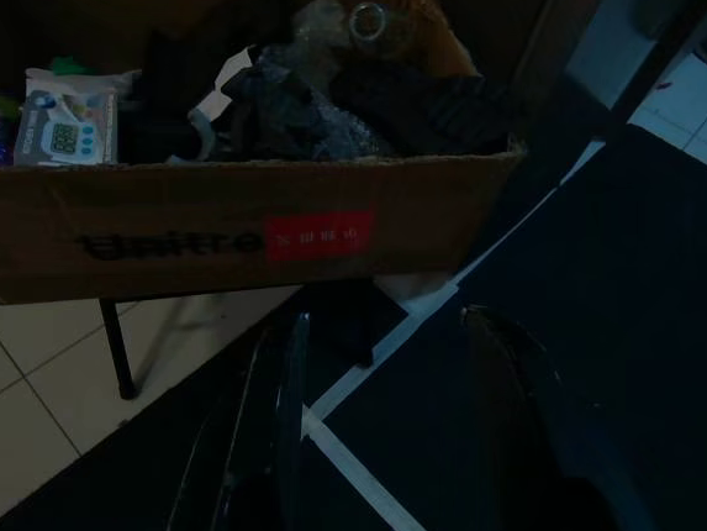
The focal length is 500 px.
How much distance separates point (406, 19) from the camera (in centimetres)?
54.0

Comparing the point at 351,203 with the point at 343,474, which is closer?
the point at 351,203

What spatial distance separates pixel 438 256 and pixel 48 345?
2.428 feet

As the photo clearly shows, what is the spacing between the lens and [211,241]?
17.14 inches

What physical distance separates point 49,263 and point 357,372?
570mm

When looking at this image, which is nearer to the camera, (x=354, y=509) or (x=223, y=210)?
(x=223, y=210)

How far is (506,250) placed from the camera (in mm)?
1083

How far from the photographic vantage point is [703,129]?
1408 mm

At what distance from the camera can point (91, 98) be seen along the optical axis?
413 mm

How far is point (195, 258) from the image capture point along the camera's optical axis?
0.45 metres

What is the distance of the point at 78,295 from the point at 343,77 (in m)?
0.34

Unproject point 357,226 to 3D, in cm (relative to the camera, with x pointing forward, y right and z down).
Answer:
(45.4, 0.3, -3.5)

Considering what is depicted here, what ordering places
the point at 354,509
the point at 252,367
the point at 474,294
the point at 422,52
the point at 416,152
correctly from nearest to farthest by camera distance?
the point at 252,367 < the point at 416,152 < the point at 422,52 < the point at 354,509 < the point at 474,294

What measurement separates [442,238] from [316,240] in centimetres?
12.6

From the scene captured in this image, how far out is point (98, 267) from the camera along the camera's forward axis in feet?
1.46

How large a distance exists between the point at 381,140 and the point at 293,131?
0.408 feet

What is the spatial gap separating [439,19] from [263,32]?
0.20 meters

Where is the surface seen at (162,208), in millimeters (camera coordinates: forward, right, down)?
(390, -148, -45)

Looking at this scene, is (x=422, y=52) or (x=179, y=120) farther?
(x=422, y=52)

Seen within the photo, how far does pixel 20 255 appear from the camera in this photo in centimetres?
41.5

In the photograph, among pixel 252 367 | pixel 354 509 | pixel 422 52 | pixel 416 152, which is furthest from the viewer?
pixel 354 509

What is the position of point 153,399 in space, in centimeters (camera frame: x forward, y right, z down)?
(84.6, -33.3, 22.3)

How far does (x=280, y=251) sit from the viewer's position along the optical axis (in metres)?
0.47
